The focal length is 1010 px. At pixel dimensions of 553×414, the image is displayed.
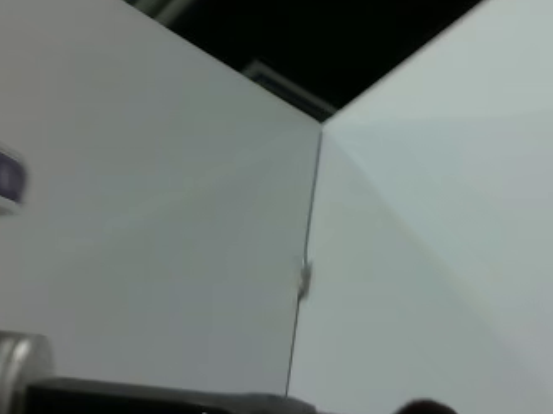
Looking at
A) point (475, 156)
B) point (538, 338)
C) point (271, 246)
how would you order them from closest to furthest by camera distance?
1. point (538, 338)
2. point (475, 156)
3. point (271, 246)

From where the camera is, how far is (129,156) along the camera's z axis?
0.937 metres

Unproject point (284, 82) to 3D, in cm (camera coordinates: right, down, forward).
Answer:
(1.8, -26.4, 216.0)

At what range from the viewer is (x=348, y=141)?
3.475 ft

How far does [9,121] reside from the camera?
86.9 cm

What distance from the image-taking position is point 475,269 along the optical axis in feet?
2.670

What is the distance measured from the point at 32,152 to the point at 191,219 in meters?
0.164

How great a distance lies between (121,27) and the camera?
0.982m

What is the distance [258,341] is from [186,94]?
254 mm

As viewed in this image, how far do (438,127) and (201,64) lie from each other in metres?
0.257

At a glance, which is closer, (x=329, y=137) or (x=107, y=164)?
(x=107, y=164)

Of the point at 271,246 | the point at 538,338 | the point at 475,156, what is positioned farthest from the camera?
the point at 271,246

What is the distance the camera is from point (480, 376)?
2.500 ft

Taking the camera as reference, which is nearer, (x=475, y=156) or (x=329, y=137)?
(x=475, y=156)

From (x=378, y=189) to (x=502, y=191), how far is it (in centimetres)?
17.6

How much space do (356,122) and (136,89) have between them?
235mm

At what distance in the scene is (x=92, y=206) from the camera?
0.893 m

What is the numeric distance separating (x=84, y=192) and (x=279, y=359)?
0.816 ft

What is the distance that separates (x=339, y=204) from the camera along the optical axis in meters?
1.024

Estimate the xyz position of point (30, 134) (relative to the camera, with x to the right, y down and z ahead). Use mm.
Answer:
(-210, -62, 878)

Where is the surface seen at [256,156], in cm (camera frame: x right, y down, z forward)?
(-2.1, -5.2, 104.3)

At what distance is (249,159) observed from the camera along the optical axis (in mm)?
1034

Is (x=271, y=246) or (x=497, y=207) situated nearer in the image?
(x=497, y=207)
